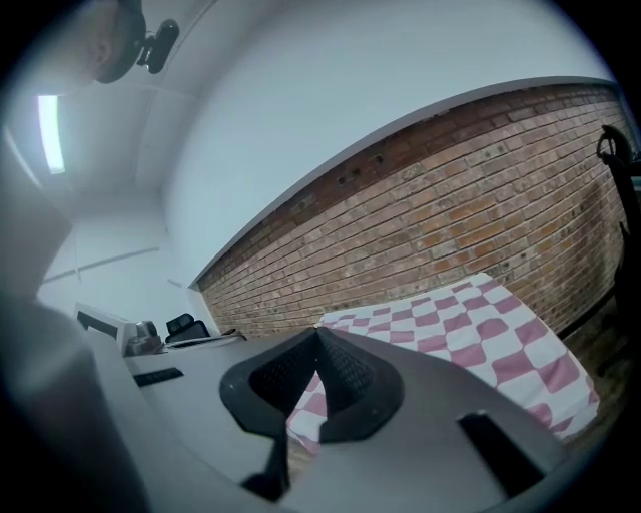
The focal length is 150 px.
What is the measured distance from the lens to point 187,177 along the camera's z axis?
3.605 ft

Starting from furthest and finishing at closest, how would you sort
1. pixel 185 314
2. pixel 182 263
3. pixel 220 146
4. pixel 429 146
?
1. pixel 182 263
2. pixel 185 314
3. pixel 220 146
4. pixel 429 146

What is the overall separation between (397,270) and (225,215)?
1.05 meters

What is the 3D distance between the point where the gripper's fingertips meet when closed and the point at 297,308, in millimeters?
910

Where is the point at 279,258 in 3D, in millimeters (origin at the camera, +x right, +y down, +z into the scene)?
(-260, 20, 928)

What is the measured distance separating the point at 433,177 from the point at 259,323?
5.007 feet

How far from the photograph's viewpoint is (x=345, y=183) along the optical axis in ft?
2.15

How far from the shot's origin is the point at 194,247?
1240 millimetres

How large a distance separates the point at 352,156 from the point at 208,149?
109.8 cm

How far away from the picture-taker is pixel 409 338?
40.0 centimetres

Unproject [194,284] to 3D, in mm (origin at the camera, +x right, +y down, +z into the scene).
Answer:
(-1783, 411, 1751)

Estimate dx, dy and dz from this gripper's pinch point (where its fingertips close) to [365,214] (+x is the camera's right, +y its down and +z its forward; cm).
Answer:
(20.1, -23.1, 54.3)

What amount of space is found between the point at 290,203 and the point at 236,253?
0.67 meters

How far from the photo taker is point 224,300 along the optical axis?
1440 mm

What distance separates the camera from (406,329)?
1.464 feet

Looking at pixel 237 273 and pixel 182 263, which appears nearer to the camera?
pixel 237 273

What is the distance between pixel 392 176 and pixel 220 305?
1971mm

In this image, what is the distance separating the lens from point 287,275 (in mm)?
930

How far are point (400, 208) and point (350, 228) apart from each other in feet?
0.78

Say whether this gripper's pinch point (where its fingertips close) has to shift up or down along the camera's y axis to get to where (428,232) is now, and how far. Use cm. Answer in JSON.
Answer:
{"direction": "up", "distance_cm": 14.4}

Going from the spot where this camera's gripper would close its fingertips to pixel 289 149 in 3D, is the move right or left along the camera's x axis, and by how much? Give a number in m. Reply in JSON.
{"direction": "left", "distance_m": 0.134}

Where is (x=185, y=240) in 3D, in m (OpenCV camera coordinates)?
(-1.503, -0.154, 1.347)

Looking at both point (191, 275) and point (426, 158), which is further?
point (191, 275)

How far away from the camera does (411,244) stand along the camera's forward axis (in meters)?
0.59

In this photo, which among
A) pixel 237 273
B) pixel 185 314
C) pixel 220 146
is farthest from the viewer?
pixel 185 314

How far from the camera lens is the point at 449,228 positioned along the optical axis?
505 mm

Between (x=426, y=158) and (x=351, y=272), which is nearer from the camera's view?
(x=426, y=158)
